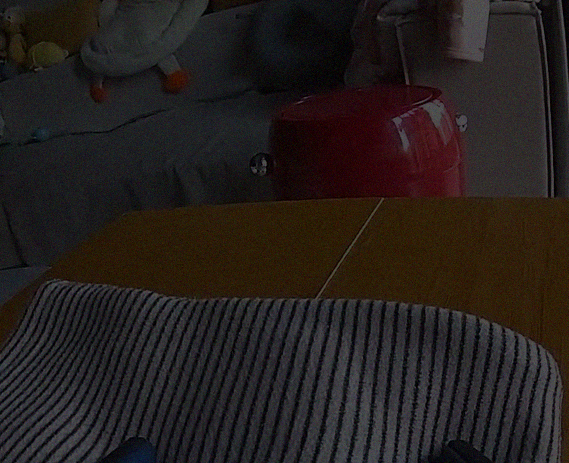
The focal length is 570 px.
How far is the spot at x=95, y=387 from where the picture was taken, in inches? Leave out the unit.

5.9

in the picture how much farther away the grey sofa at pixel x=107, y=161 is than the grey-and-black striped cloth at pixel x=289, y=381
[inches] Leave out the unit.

44.6

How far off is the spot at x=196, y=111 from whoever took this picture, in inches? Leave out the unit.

56.8

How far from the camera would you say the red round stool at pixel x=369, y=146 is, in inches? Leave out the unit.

25.2

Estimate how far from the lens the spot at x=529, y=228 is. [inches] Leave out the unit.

13.8

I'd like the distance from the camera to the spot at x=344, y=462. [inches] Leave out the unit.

4.7

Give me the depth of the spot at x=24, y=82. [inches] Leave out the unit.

76.8

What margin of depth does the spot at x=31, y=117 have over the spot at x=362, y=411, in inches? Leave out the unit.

72.0

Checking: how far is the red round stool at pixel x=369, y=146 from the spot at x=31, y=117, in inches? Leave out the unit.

67.4

